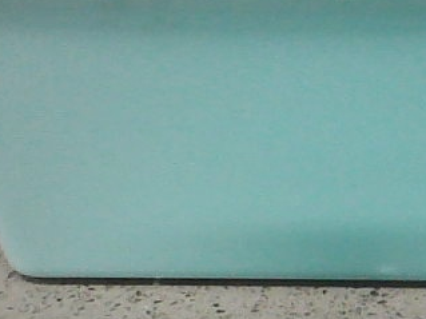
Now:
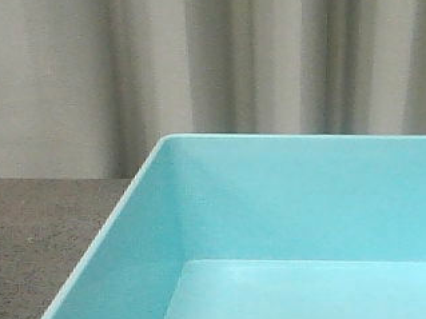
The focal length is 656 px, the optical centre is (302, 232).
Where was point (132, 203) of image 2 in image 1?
out of view
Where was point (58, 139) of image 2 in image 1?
out of view
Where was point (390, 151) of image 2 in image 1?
out of view
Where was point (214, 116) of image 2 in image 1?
out of view
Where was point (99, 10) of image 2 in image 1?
out of view
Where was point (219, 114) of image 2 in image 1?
out of view
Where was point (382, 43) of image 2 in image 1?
out of view
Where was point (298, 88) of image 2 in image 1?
out of view
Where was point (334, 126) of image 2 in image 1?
out of view
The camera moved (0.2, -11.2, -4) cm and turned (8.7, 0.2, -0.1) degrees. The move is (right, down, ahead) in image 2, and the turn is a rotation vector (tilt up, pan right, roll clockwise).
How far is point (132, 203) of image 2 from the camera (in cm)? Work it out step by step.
Match in image 1: out of view, so can't triangulate
Depth ~ 37.5 cm
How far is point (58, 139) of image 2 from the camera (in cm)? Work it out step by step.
Match in image 1: out of view, so can't triangulate
Depth ~ 63.8 cm
